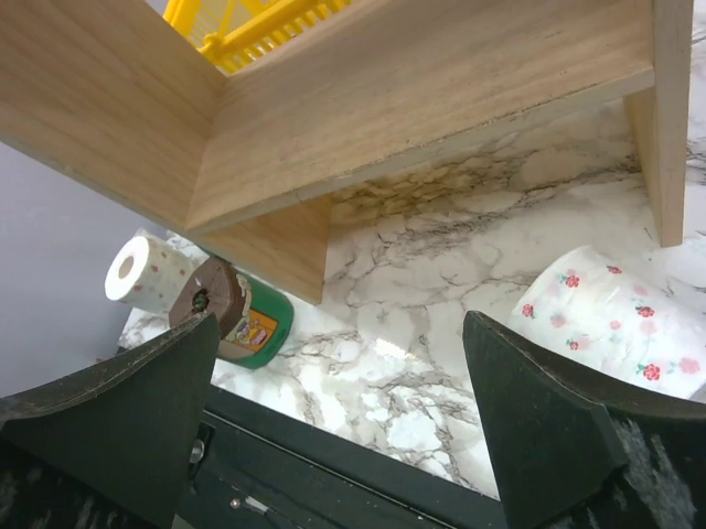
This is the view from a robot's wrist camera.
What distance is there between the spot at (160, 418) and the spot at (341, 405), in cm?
Somewhere around 40.2 centimetres.
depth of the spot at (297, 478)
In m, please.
About 0.481 metres from the camera.
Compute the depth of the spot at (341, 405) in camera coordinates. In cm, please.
Approximately 48.8 centimetres.
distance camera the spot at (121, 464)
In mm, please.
Maybe 89 millimetres.
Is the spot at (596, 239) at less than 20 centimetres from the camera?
no
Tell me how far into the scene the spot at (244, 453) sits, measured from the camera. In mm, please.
538 millimetres, roughly.
